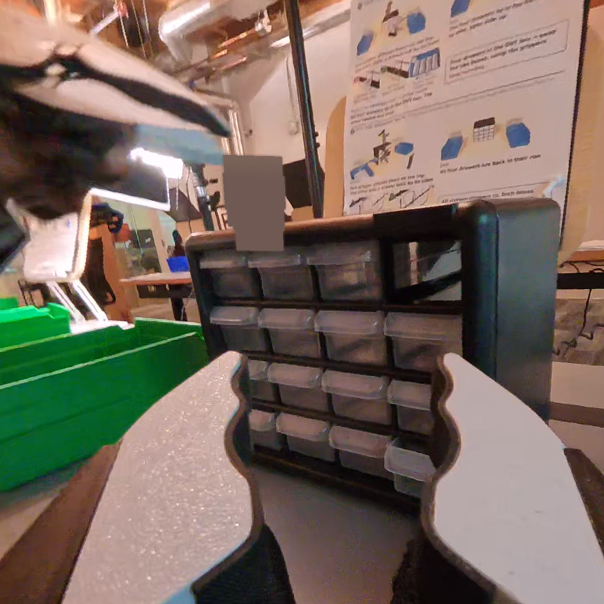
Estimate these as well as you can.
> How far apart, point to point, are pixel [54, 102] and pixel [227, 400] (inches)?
9 inches.
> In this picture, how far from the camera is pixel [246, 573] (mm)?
65 millimeters.
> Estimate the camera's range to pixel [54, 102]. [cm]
27 centimeters.
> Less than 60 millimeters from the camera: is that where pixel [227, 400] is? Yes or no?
No.
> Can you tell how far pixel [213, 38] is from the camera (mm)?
5450 millimeters.
